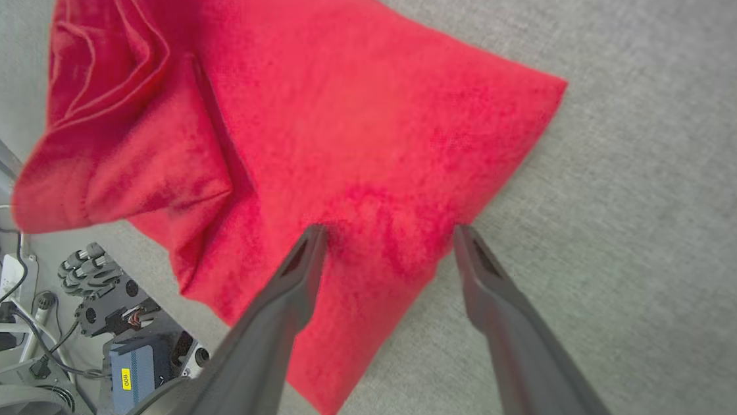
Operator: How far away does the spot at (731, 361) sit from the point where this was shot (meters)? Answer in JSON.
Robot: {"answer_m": 0.102}
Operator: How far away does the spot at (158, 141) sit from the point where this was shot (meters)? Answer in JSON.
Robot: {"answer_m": 0.143}
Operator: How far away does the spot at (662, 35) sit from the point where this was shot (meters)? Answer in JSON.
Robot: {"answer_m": 0.107}
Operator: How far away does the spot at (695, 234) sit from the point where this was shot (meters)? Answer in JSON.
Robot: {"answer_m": 0.104}
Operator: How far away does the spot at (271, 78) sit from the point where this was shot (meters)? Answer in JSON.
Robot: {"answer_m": 0.143}
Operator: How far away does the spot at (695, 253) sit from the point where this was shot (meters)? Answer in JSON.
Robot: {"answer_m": 0.104}
